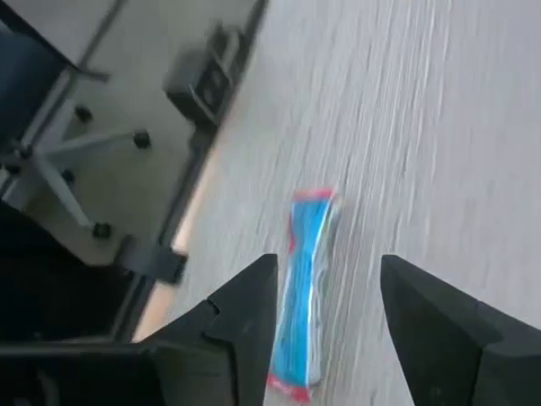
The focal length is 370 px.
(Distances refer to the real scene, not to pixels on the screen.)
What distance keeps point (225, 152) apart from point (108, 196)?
3.876ft

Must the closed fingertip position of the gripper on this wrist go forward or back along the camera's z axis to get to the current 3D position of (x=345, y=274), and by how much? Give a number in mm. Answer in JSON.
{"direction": "forward", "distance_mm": 138}

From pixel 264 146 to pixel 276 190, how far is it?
45mm

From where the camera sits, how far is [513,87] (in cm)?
26.8

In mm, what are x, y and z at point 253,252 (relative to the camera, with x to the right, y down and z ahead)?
(-12, 36, 272)

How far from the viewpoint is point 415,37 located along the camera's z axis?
31.6 cm

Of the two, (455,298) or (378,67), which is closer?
(455,298)

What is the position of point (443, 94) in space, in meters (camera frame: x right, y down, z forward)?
(0.139, -0.087, 0.283)

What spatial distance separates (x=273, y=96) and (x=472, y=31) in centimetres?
18.1

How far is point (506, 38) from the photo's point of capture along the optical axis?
0.289 metres

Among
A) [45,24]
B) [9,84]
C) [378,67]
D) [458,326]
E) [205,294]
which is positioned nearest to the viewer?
[458,326]

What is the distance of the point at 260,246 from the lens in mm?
272

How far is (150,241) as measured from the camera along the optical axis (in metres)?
0.293

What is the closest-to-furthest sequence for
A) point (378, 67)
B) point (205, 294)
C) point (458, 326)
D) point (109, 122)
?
point (458, 326) < point (205, 294) < point (378, 67) < point (109, 122)

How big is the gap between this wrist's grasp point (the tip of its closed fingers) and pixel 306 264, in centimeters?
12.6

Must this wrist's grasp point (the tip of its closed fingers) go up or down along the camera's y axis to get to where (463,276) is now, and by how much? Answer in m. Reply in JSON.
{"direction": "down", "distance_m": 0.028}

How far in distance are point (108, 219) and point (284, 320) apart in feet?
4.050

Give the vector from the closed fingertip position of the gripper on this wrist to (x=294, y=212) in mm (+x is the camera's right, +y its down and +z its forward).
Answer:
(0, -12, 161)

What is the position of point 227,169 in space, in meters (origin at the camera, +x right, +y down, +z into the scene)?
(-0.036, -0.028, 0.310)

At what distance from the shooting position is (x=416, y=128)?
27.7cm

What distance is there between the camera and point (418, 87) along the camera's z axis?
29.3 cm

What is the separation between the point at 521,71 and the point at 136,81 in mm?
1600

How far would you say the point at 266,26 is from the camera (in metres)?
0.380

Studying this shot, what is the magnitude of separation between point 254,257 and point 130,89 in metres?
1.546

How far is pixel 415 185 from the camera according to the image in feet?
0.843

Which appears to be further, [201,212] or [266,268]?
[201,212]
